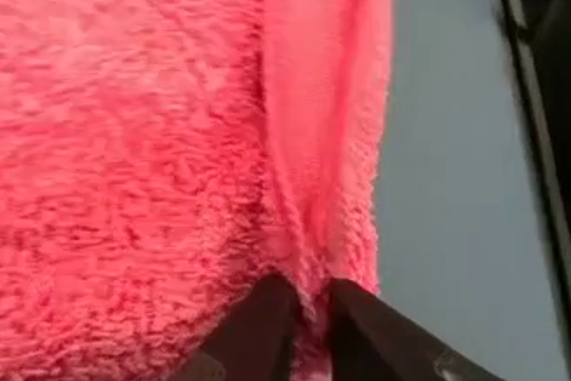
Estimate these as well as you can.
The pink towel seen at (x=39, y=84) is positioned to the gripper's left.
In the wrist camera image, the vertical offset of the pink towel seen at (x=39, y=84) from the gripper's pointing line is 1.7 inches up.
